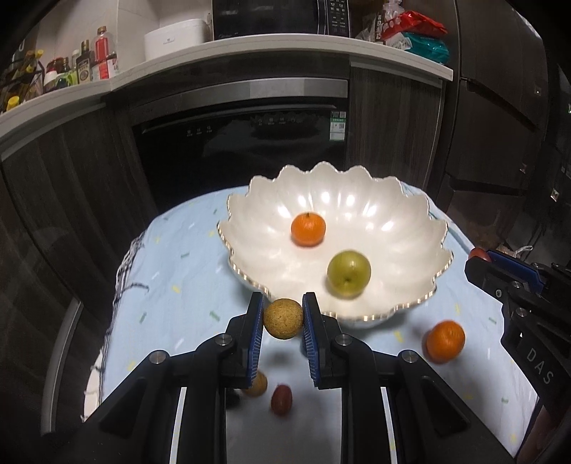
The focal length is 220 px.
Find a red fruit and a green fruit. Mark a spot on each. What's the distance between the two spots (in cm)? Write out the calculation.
Red fruit: at (281, 399), depth ≈ 14.7 cm
Green fruit: at (349, 274), depth ≈ 20.9 cm
Gap in the image plane ≈ 11.8 cm
Depth gap = 20.9 − 14.7 = 6.2 cm
Straight-line distance = √(gap in the image plane² + depth gap²) = √(11.8² + 6.2²) = 13.3 cm
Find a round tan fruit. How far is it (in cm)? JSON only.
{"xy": [283, 318], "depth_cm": 10.5}
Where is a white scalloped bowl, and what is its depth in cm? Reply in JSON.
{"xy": [410, 221], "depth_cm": 27.7}
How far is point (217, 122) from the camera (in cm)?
47.5
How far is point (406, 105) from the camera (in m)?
0.454
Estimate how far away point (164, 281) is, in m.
0.258
